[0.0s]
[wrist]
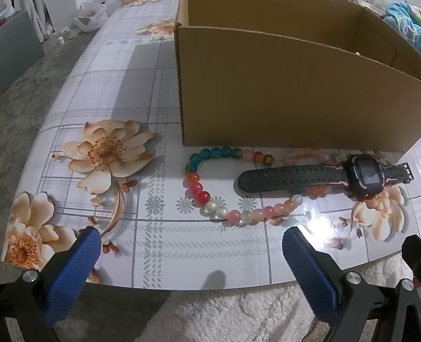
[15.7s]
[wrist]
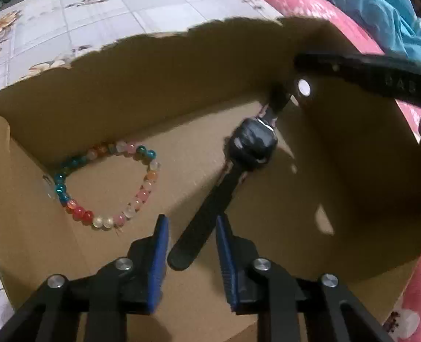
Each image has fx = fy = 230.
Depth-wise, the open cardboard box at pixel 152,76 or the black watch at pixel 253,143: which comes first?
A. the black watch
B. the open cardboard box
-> B
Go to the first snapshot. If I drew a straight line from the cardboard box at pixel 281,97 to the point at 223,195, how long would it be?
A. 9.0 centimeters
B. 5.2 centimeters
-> A
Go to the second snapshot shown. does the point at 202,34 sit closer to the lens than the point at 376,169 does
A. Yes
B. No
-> A
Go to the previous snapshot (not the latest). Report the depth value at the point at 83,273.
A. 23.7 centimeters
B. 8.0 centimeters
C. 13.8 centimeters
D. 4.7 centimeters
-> B
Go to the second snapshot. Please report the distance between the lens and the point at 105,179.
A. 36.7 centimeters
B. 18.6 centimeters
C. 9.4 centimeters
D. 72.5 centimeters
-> B
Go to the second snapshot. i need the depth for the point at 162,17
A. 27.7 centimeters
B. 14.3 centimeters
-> A
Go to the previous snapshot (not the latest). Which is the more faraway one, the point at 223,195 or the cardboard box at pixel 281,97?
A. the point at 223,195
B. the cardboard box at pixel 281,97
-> A
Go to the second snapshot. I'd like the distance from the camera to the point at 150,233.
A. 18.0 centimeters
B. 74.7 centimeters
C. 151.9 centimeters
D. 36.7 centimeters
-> A
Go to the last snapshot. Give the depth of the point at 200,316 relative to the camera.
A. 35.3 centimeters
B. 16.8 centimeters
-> B
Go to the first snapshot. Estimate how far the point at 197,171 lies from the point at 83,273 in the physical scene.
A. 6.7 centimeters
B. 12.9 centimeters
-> B
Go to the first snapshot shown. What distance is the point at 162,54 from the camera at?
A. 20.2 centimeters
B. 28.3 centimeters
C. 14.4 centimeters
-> B
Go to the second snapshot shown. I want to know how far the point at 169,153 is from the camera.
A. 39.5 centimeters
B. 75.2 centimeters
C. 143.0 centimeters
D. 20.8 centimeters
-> D
